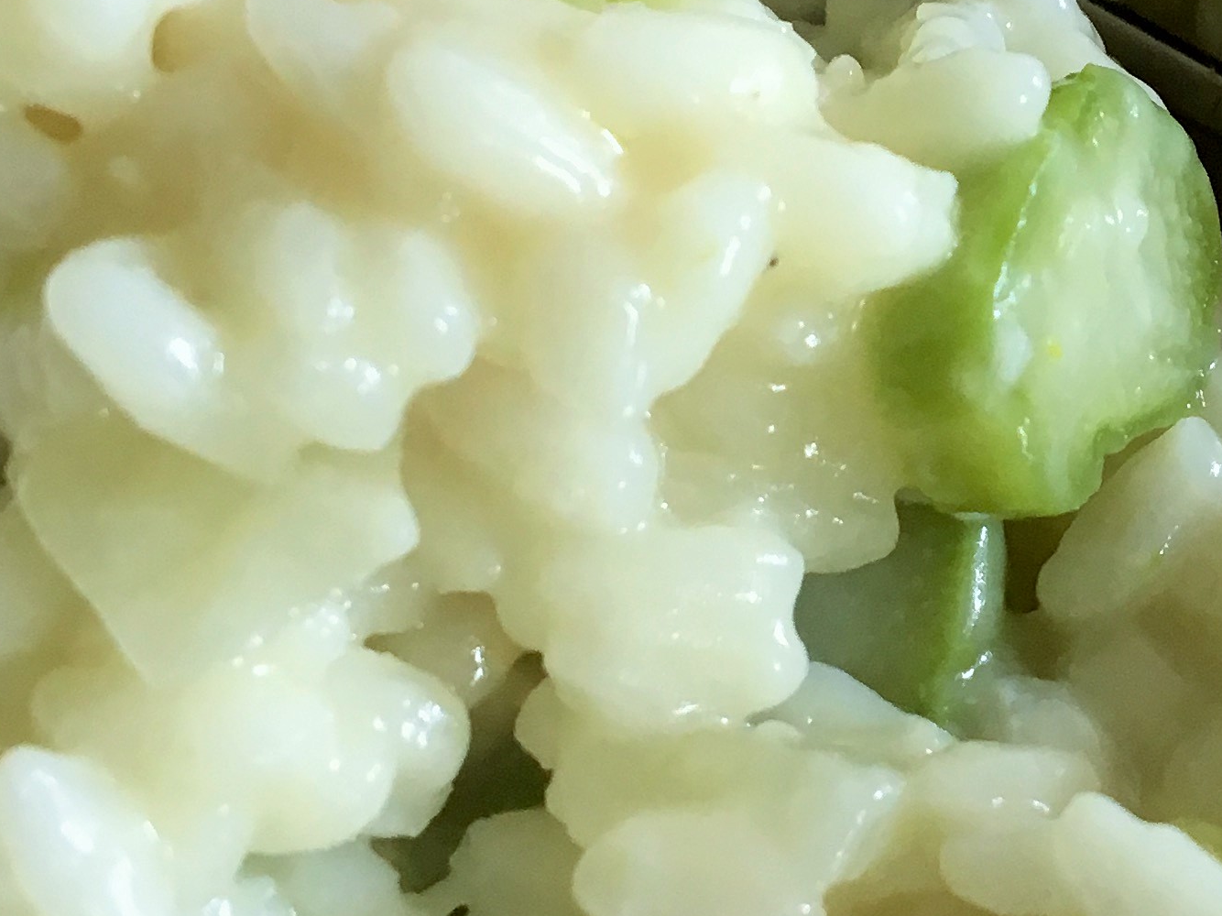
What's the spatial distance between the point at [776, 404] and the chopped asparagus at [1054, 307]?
0.4 inches
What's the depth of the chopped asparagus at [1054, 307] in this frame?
7.2 inches
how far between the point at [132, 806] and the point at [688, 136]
1.1 inches
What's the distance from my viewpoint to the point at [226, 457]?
6.7 inches
